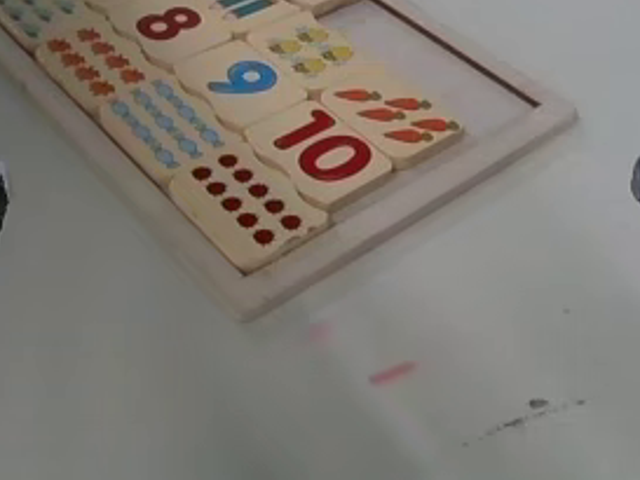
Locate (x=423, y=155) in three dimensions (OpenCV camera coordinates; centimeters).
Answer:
(2.8, -2.4, 25.3)

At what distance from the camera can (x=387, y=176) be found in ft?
0.806

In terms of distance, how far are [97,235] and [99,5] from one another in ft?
0.321

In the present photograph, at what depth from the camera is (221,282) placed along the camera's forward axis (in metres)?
0.218

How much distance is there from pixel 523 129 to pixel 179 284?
0.113 meters

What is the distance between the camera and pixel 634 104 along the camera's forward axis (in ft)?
0.926

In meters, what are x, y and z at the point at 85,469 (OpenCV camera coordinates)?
(-0.047, 0.045, 0.183)

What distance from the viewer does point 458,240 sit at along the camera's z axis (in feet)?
0.776

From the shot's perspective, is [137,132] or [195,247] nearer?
[195,247]

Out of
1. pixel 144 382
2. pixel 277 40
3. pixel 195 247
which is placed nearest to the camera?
pixel 144 382

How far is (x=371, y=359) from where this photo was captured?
0.209 m

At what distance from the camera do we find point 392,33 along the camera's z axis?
0.973ft

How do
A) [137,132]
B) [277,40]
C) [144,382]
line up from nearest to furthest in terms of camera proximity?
[144,382], [137,132], [277,40]

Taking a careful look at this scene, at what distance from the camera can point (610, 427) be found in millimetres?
203

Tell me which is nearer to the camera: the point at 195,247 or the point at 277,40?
the point at 195,247

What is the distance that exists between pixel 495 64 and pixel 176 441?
16.0 cm

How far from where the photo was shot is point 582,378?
0.212 m

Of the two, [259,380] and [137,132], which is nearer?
[259,380]

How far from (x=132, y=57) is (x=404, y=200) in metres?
0.094

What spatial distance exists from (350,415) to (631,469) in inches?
2.26

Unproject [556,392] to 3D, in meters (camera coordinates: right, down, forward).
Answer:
(0.051, 0.032, 0.209)

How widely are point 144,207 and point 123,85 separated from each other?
48 millimetres

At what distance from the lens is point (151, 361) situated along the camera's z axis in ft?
0.663
